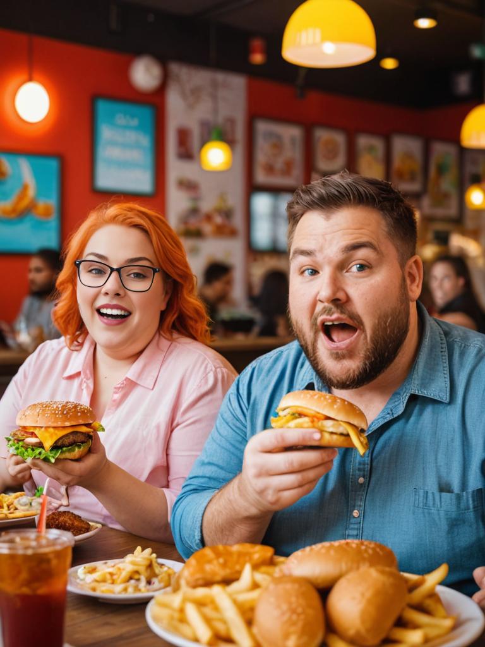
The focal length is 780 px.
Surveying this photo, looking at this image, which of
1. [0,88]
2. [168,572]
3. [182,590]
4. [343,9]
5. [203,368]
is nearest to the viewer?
[182,590]

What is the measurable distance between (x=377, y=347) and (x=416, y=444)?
23 cm

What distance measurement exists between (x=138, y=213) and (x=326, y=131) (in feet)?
26.2

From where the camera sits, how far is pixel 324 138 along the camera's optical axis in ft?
33.0

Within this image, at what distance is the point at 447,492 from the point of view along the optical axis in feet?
5.47

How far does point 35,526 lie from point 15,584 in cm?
90

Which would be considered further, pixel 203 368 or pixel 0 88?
pixel 0 88

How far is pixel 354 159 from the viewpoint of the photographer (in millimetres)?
10422

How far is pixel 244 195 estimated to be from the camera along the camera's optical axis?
9.34 metres

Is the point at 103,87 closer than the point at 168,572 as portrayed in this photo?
No

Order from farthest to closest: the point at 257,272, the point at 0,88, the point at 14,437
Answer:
the point at 257,272 → the point at 0,88 → the point at 14,437

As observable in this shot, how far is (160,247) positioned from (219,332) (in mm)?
5260

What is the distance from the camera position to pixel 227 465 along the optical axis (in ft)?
6.21

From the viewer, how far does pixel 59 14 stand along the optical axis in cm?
754

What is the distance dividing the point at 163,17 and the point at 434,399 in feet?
24.0

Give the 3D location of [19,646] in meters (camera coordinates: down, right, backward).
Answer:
(0.49, -0.34, -1.18)

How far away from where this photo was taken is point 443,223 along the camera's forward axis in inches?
445

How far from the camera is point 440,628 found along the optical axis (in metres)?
1.15

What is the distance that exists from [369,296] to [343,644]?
0.82m

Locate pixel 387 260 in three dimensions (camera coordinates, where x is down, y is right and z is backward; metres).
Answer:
(-0.14, 0.33, -1.78)

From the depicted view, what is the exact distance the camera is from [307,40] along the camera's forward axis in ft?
13.5

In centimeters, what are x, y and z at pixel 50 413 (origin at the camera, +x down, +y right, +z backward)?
(23, -49, -198)

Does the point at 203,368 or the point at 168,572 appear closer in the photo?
the point at 168,572
